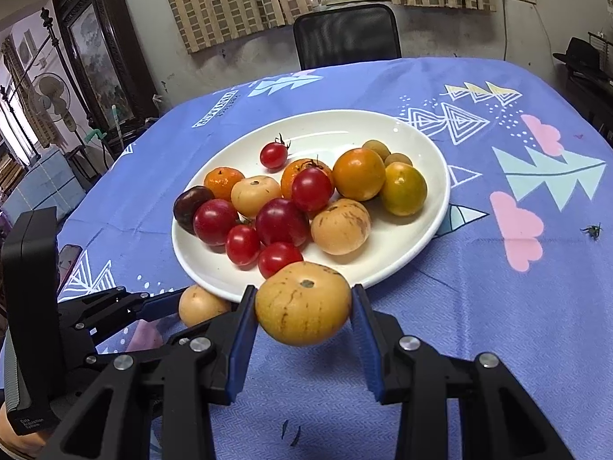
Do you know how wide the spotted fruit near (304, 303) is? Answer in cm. 4.0cm
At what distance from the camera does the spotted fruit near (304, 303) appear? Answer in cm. 10.0cm
